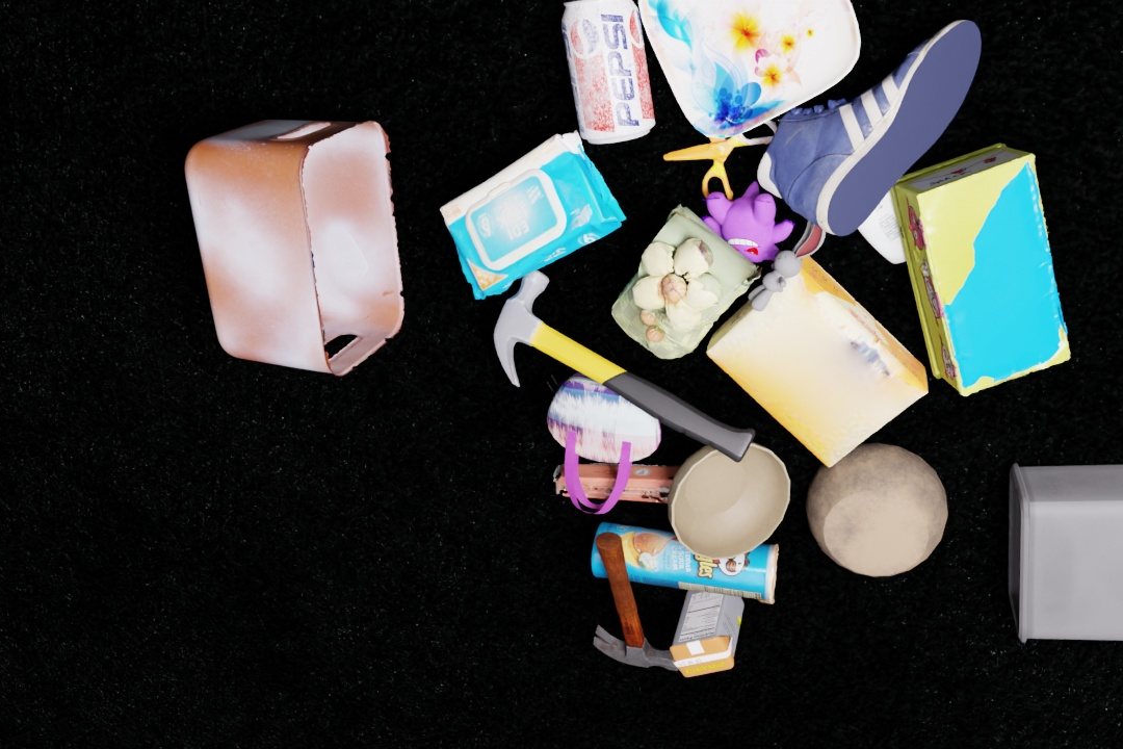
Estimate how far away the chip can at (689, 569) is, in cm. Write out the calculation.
Edge pixels: (591, 550), (776, 575)
Actual size parallel to the image plane ≈ 23.4 cm
Apparent size = sqrt((776 - 591)^2 + (575 - 550)^2) = 187 px
Focal length ≈ 950 px
Depth = focal length * actual size / apparent size = 950 * 23.4 / 187 = 118.9 cm
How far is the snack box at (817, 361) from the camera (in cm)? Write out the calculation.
Edge pixels: (744, 304), (877, 431)
Actual size parallel to the image plane ≈ 20.0 cm
Apparent size = sqrt((877 - 744)^2 + (431 - 304)^2) = 184 px
Depth = focal length * actual size / apparent size = 950 * 20.0 / 184 = 103.3 cm
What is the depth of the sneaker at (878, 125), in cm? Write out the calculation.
Edge pixels: (971, 21), (797, 213)
Actual size parallel to the image plane ≈ 25.3 cm
Apparent size = sqrt((971 - 797)^2 + (213 - 21)^2) = 259 px
Depth = focal length * actual size / apparent size = 950 * 25.3 / 259 = 92.8 cm
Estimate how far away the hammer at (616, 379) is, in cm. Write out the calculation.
Edge pixels: (516, 292), (741, 461)
Actual size parallel to the image plane ≈ 31.5 cm
Apparent size = sqrt((741 - 516)^2 + (461 - 292)^2) = 281 px
Depth = focal length * actual size / apparent size = 950 * 31.5 / 281 = 106.5 cm
